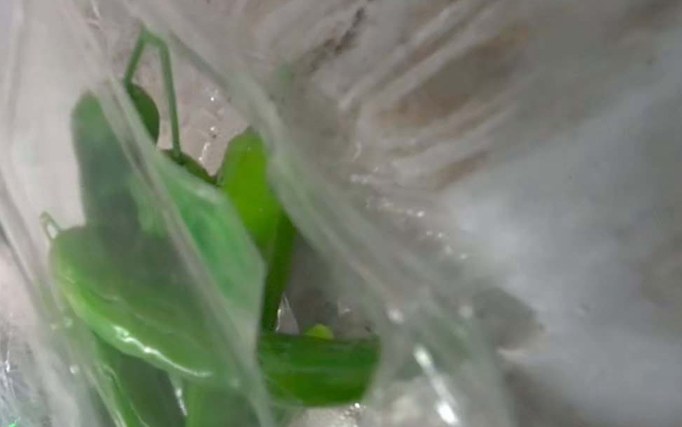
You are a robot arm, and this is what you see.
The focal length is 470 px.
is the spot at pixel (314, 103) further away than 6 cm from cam yes
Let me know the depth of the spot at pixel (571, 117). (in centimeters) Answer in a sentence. The camera is separated from the spot at pixel (571, 117) by 9.5 cm.
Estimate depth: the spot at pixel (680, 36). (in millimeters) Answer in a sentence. Measured from the camera, the spot at pixel (680, 36) is 87 mm away.
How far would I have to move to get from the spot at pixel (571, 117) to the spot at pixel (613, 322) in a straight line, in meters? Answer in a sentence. The direct distance between the spot at pixel (571, 117) and the spot at pixel (613, 322) works out to 0.033 m.
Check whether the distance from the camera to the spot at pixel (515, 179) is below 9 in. yes
